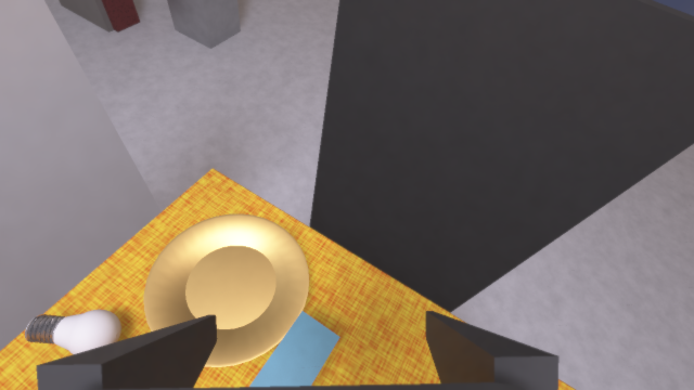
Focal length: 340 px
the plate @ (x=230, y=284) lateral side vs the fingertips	Left.
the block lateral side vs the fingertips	Left.
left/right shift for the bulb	24 centimeters to the left.
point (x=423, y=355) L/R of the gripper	Right.
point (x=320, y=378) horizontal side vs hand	Left.
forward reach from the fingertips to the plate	27 centimeters.
